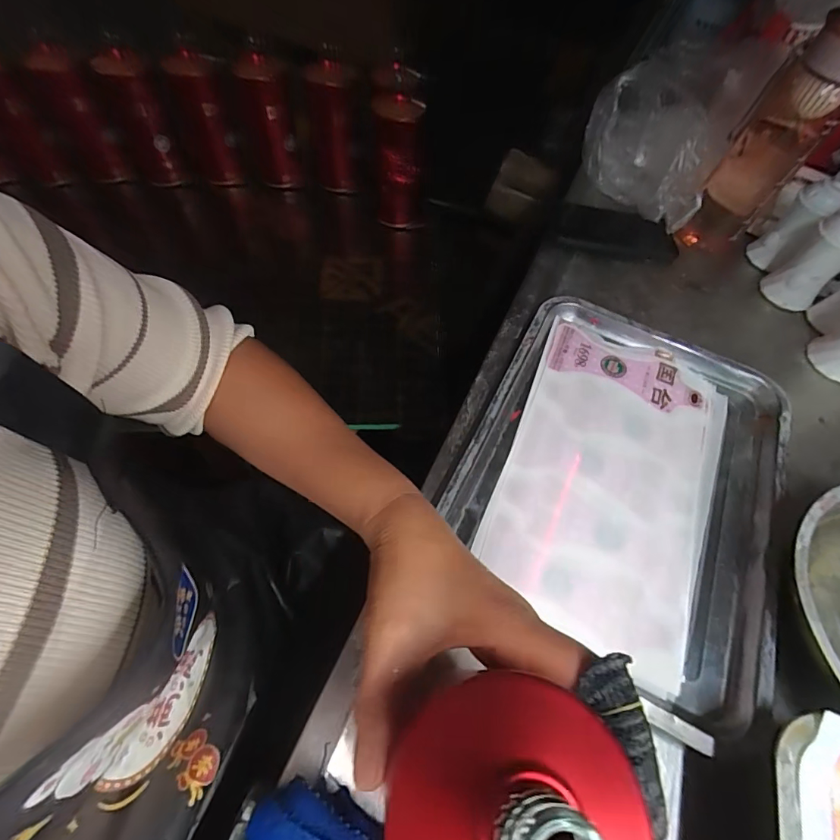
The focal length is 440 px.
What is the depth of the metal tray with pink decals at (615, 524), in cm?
39.1
